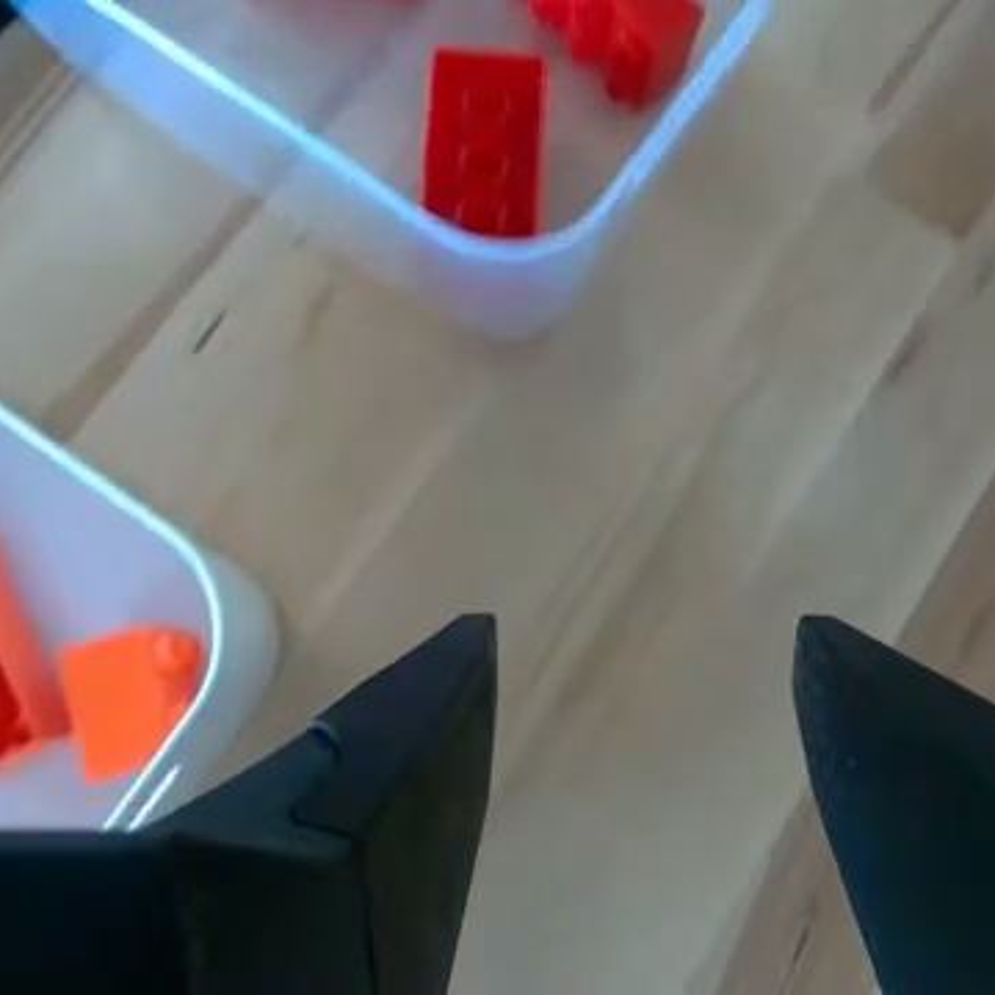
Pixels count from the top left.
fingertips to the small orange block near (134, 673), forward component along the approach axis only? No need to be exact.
8 centimetres
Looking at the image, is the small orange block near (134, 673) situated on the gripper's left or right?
left
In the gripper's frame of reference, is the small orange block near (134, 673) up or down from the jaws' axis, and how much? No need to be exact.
5 centimetres down
